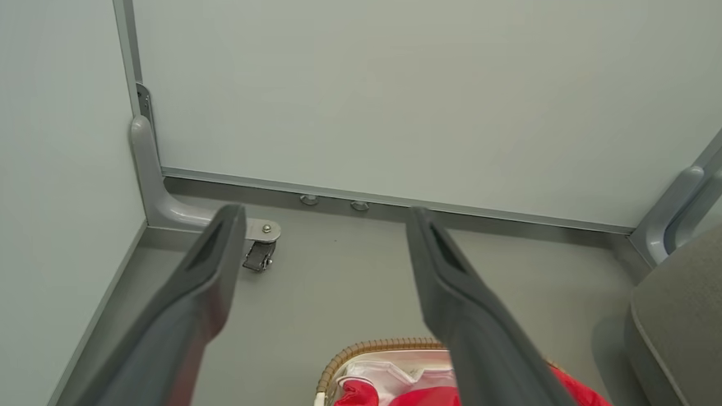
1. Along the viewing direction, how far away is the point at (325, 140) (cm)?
67.7 cm
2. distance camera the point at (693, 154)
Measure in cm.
75.0 cm
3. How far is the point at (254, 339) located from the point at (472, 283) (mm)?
554 mm
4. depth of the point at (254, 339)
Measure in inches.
22.7 in
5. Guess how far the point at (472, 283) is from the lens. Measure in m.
0.083 m
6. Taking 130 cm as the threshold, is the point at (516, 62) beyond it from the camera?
no
